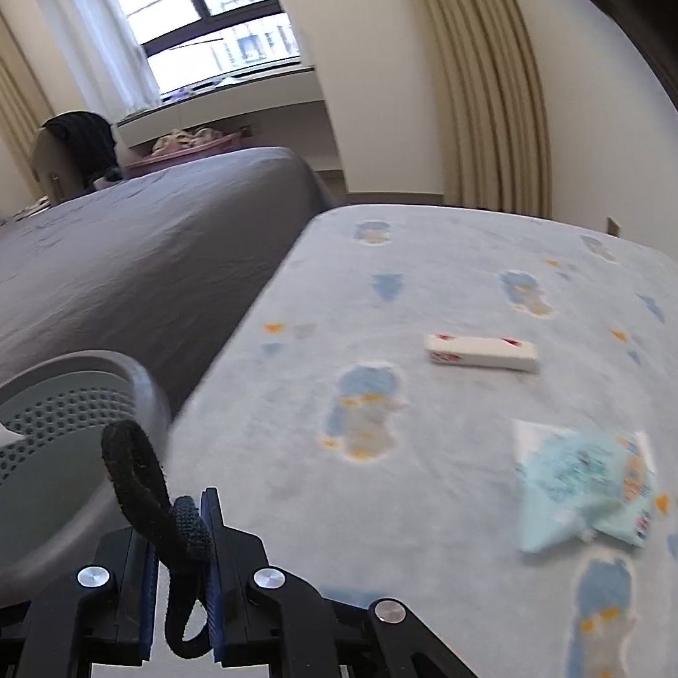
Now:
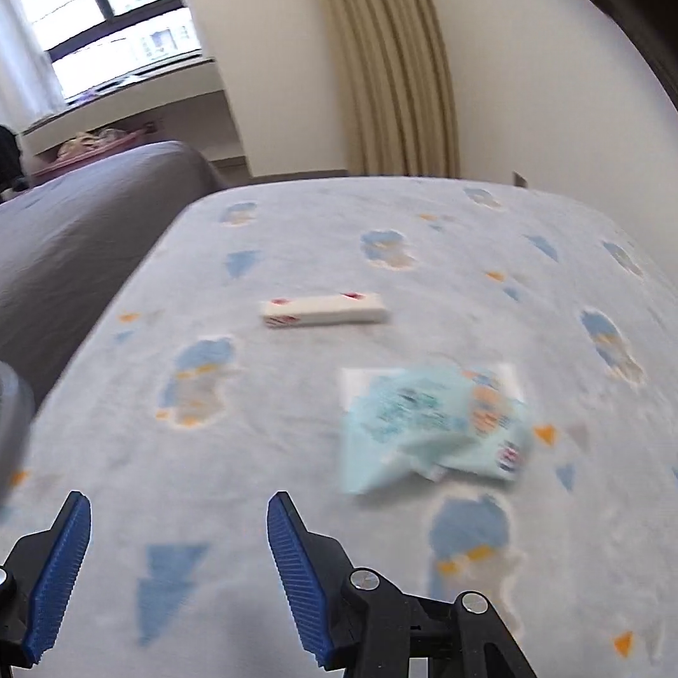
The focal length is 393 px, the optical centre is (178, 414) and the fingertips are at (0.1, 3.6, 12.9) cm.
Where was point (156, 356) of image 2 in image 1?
[314, 376]
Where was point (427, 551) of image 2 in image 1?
[573, 609]
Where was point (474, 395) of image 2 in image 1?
[627, 463]
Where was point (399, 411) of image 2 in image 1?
[575, 474]
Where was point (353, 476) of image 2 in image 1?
[531, 533]
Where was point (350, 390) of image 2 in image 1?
[524, 444]
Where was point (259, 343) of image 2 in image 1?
[422, 377]
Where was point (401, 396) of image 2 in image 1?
[577, 458]
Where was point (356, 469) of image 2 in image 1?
[533, 526]
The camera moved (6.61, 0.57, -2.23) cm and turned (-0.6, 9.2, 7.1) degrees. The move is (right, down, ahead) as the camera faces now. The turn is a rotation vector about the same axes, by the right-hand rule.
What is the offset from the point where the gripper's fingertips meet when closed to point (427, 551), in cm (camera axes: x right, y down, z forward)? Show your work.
Match in image 1: (573, 609)
Lens distortion: too large to triangulate
Depth ≈ 14.6 cm
Right of the camera ≈ 11.4 cm
Down from the camera ≈ 6.3 cm
Offset = (right, down, depth) − fingertips = (11.4, 6.3, 14.6) − (0.1, 3.6, 12.9) = (11.3, 2.7, 1.7) cm
Would the fingertips close on that exact spot? no
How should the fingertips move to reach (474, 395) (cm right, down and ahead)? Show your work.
Match in image 1: (627, 463)
Lens distortion: too large to triangulate
Depth ≈ 14.9 cm
Right of the camera ≈ 14.2 cm
Down from the camera ≈ -0.9 cm
Offset = (right, down, depth) − fingertips = (14.2, -0.9, 14.9) − (0.1, 3.6, 12.9) = (14.1, -4.5, 2.0) cm
Would the fingertips close on that exact spot? no
